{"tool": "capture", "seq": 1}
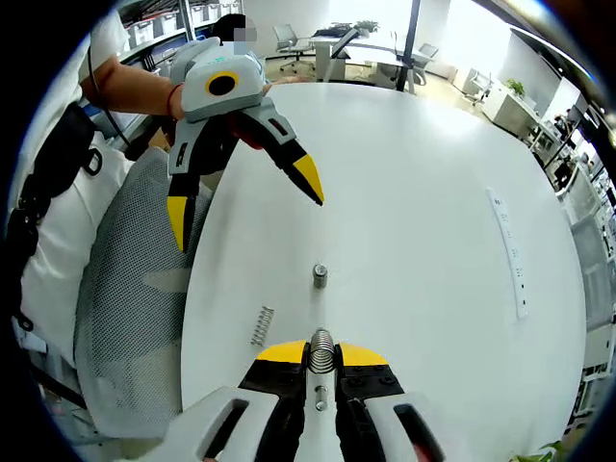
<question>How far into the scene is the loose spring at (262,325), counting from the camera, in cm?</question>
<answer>23.6 centimetres.</answer>
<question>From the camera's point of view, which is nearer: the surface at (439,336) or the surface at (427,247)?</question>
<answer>The surface at (439,336).</answer>
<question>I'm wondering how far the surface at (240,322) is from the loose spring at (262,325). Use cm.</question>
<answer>3.0 centimetres.</answer>
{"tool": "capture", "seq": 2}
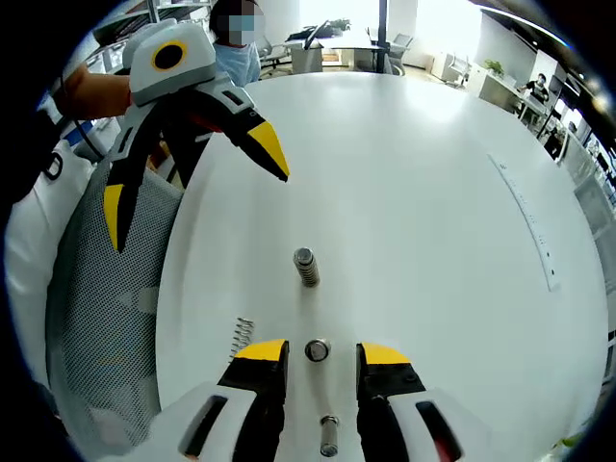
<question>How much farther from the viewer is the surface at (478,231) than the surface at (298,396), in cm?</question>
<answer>5.9 centimetres.</answer>
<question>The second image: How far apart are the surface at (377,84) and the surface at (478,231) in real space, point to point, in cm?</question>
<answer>47.4 centimetres.</answer>
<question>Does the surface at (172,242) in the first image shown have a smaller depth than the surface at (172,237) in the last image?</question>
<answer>No.</answer>
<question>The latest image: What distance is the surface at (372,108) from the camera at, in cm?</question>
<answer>33.6 centimetres.</answer>
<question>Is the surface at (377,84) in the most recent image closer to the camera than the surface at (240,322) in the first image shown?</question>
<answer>No.</answer>
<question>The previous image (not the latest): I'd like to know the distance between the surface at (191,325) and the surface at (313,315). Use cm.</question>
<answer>17.7 centimetres.</answer>
